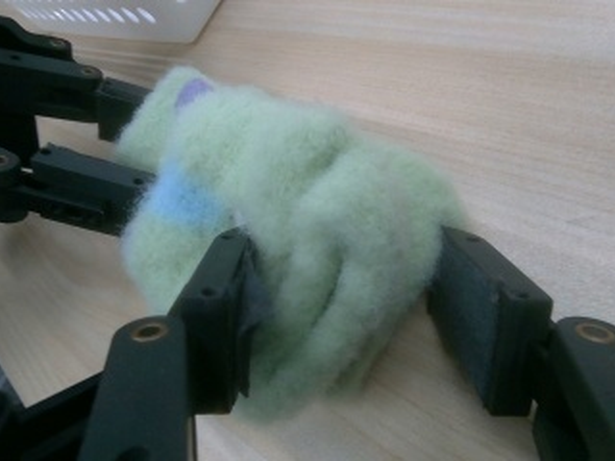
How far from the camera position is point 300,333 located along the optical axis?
4.05 inches

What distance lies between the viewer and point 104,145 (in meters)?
0.217

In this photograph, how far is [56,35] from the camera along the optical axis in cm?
30.4

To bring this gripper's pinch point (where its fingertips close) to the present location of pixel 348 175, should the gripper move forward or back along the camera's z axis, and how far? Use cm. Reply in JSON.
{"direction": "back", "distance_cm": 2.6}

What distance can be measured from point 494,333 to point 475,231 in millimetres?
43

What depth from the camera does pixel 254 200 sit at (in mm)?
107

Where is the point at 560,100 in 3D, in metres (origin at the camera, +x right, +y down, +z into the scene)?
(0.070, -0.036, 0.115)

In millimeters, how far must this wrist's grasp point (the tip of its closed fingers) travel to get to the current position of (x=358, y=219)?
22

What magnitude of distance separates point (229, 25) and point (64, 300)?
0.150 m

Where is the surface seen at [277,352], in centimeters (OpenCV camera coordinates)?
(-0.7, 3.1, 10.5)

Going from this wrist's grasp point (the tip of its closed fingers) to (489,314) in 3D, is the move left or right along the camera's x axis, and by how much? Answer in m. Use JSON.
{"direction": "right", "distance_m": 0.023}

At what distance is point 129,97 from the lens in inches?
6.47

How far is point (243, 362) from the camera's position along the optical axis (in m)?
0.080

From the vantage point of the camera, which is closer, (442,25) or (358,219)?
(358,219)

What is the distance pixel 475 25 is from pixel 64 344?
198 millimetres

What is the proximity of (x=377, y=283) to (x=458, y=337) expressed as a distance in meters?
0.019

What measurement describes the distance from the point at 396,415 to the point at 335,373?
0.060 ft

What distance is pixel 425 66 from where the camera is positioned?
0.140 meters

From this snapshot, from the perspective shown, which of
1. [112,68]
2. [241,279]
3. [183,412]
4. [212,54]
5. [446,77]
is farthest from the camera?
[112,68]

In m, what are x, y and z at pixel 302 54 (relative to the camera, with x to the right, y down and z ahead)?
(-0.002, -0.072, 0.171)

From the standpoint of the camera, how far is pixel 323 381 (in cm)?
10.4

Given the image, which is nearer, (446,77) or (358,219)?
(358,219)

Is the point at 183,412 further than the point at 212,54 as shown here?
No

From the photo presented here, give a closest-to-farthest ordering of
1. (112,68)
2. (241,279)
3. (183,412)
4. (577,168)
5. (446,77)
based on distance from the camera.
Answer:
(183,412) → (241,279) → (577,168) → (446,77) → (112,68)

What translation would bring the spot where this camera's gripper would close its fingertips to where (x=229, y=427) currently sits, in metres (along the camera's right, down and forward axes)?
(-0.032, 0.050, 0.011)

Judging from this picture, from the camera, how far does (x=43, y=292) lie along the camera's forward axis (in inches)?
7.60

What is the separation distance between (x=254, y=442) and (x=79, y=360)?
8.9 cm
